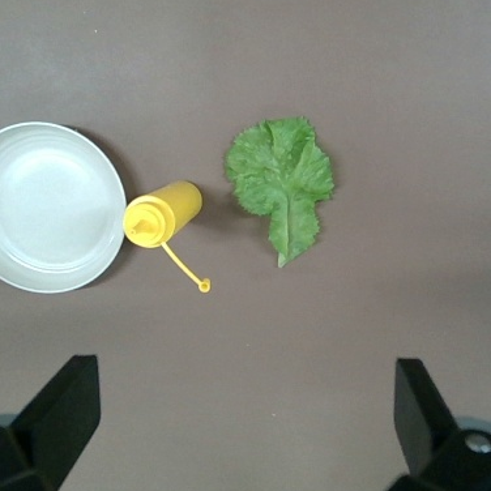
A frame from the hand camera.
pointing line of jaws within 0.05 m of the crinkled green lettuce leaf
yes
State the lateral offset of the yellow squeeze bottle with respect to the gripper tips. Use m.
left: 0.095 m
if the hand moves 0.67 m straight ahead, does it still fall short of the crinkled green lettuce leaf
no
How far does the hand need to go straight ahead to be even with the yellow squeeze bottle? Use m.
0.285 m
